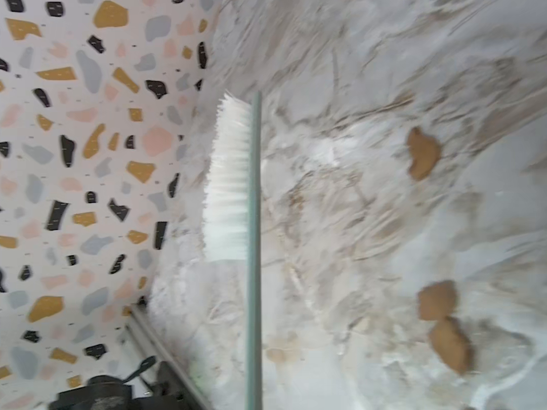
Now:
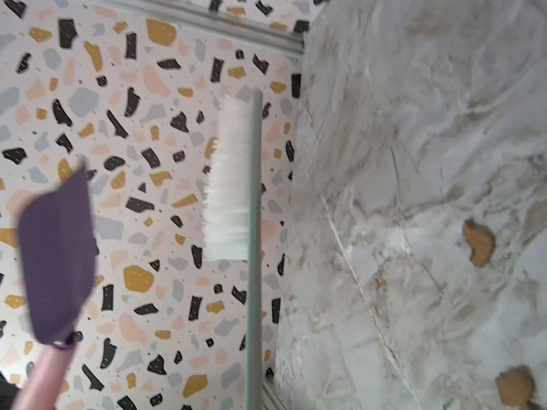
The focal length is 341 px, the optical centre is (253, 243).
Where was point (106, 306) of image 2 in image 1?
out of view
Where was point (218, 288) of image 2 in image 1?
[91, 197]
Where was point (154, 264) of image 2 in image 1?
[1, 147]
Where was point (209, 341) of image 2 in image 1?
[71, 258]
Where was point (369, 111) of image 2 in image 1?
[313, 6]
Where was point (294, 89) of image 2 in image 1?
out of view
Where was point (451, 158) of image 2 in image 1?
[405, 62]
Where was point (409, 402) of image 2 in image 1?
[309, 323]
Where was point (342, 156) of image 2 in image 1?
[270, 58]
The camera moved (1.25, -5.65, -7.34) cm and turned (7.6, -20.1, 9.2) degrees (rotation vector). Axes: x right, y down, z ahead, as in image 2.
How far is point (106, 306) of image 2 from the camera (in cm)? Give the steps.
Same point in image 1: out of view, so can't triangulate
Depth by eye ≈ 72.4 cm
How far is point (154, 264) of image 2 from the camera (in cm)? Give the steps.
Same point in image 1: (1, 147)
Lens distortion: small, but non-square pixels can throw off triangulation
Depth by eye ≈ 74.4 cm
